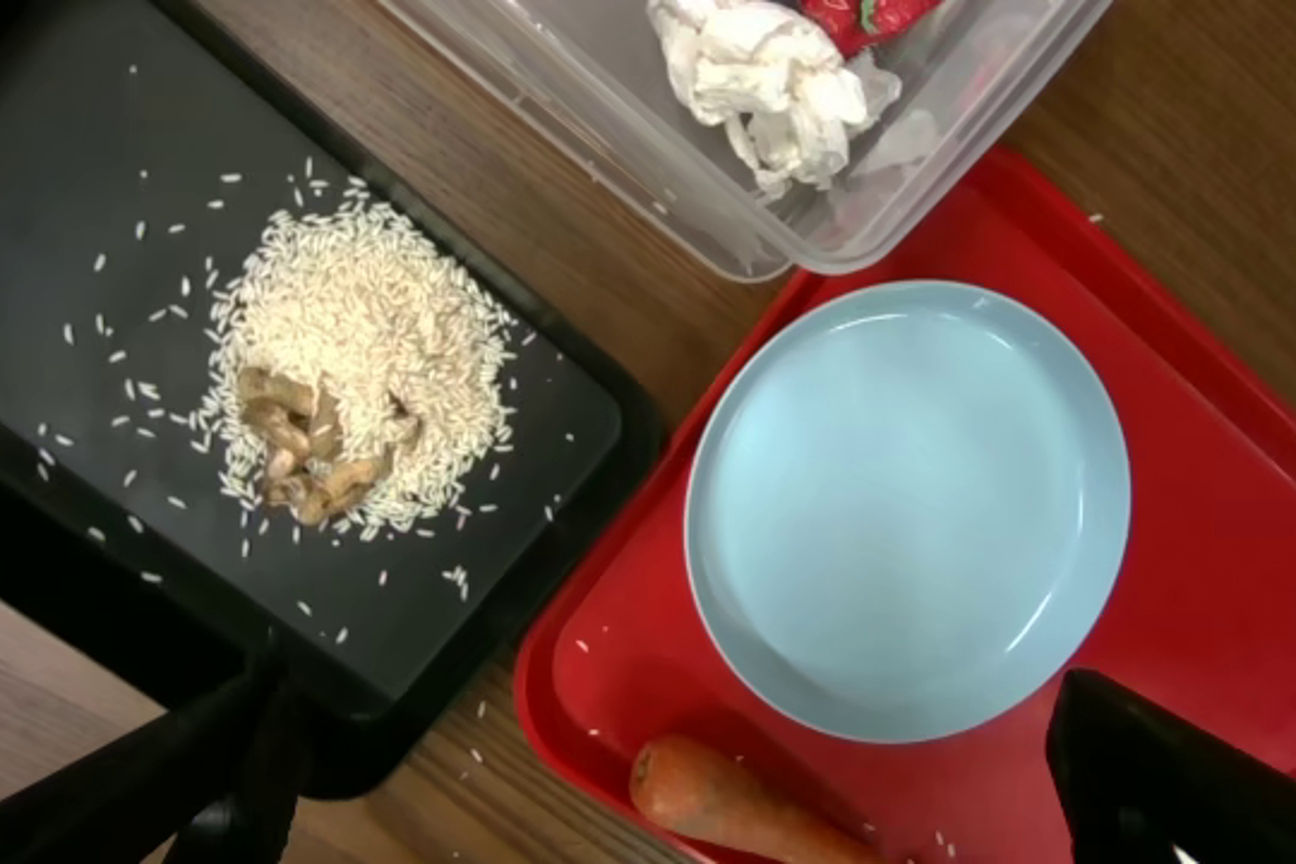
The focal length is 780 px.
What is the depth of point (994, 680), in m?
0.332
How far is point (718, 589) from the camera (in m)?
0.314
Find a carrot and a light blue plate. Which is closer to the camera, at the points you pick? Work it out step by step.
Carrot: at (702, 795), depth ~ 29.4 cm
Light blue plate: at (908, 495), depth ~ 32.4 cm
Depths: 29.4 < 32.4
Answer: carrot
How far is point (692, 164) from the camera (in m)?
0.204
